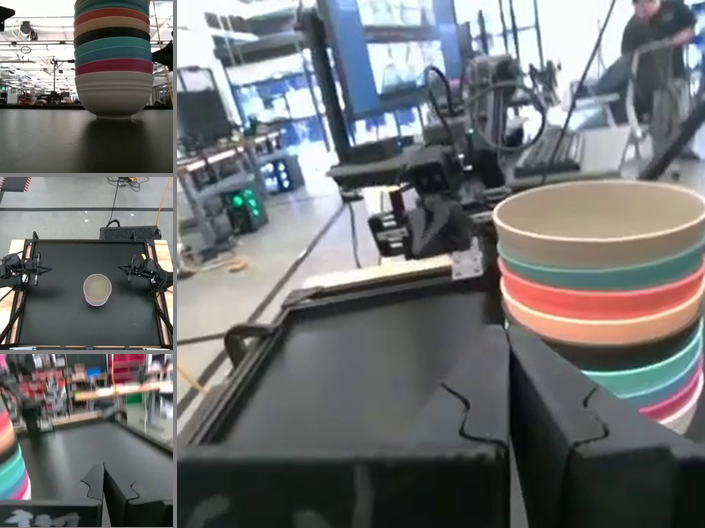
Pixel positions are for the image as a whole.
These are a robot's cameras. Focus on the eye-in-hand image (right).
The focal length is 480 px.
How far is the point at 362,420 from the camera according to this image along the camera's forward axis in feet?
1.713

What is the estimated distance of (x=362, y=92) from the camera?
48.84 inches

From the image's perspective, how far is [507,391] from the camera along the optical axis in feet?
0.249

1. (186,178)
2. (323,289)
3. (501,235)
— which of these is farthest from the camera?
(186,178)

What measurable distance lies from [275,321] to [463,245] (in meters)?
0.382

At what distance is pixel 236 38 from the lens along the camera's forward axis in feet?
18.908

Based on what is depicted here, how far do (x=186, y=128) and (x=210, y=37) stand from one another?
1277 mm

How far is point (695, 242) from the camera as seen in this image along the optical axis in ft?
0.948

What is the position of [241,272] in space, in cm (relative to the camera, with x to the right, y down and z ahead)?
(-165.8, 6.9, 404.0)

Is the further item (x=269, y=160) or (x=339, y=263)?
(x=269, y=160)

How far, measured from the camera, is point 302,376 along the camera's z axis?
2.079 feet

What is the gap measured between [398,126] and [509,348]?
4.907ft

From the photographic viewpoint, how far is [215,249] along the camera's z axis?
190.64 inches

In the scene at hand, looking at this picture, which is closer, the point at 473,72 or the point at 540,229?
the point at 540,229

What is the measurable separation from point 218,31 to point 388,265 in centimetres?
605.0

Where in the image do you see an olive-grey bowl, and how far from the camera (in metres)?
(601,218), 0.393 metres

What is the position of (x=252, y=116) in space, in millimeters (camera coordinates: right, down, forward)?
(-2323, -1822, 5971)

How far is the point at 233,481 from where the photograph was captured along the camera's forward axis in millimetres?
36
